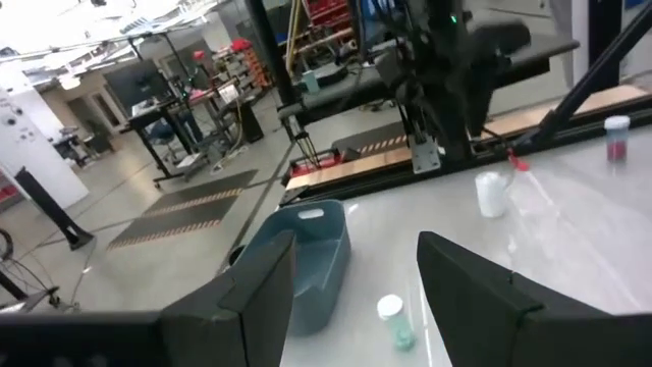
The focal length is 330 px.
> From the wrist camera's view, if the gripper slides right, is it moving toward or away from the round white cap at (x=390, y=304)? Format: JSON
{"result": "toward"}
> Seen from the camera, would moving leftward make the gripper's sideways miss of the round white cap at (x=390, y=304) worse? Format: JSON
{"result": "yes"}
